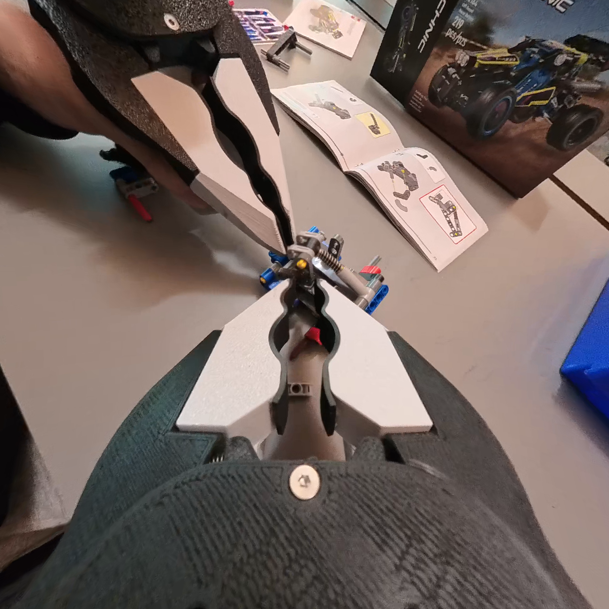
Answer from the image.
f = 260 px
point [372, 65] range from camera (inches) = 15
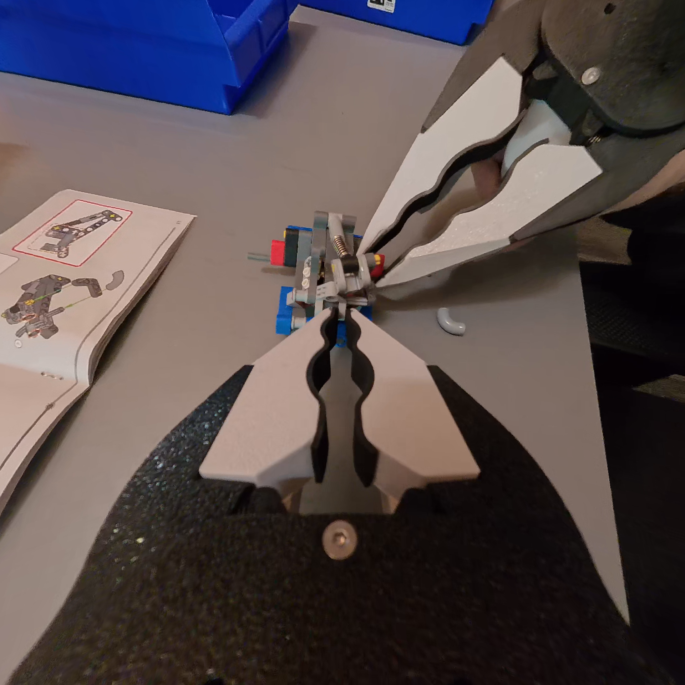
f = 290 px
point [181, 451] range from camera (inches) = 3
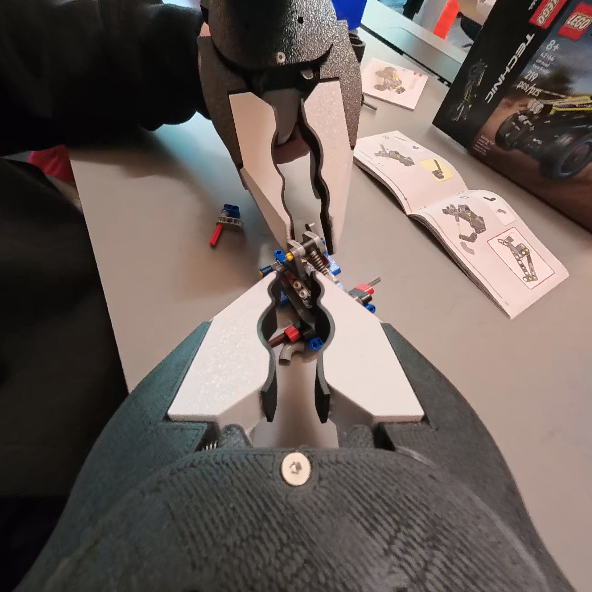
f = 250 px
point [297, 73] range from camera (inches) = 6
